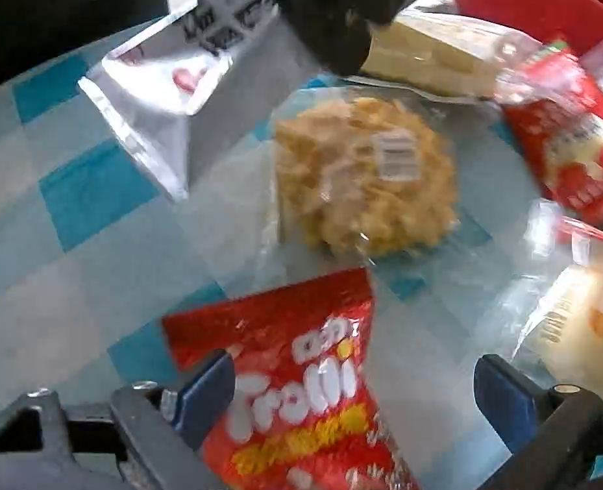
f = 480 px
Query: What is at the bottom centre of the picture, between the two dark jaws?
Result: It is a red packet with white and yellow lettering that looks like Trolli sweets.
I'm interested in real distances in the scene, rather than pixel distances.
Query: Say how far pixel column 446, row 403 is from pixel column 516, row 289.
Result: 0.058 m
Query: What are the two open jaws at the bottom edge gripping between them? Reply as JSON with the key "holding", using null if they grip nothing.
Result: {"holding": null}
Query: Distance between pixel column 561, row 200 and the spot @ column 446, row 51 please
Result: 0.088 m
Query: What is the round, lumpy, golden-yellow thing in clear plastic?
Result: A wrapped crumbly snack
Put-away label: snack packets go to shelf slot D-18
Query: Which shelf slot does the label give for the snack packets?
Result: The label says the snack packets go to shelf slot D-18.
